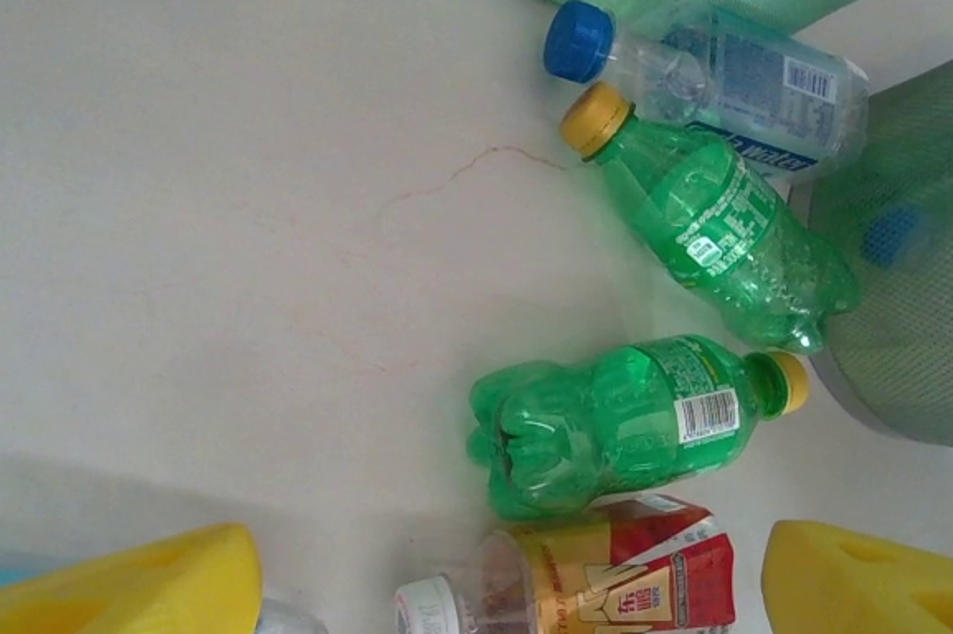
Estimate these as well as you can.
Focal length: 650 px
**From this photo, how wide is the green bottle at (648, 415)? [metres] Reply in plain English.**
The width of the green bottle at (648, 415) is 0.056 metres.

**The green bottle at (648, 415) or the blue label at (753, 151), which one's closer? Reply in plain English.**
From the camera's viewpoint, the closer of the blue label at (753, 151) and the green bottle at (648, 415) is the green bottle.

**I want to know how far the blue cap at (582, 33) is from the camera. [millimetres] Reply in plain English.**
The z-distance from the camera to the blue cap at (582, 33) is 273 millimetres.

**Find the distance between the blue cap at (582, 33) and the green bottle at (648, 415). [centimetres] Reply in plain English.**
The green bottle at (648, 415) lies at a distance from the blue cap at (582, 33) of about 16.0 centimetres.

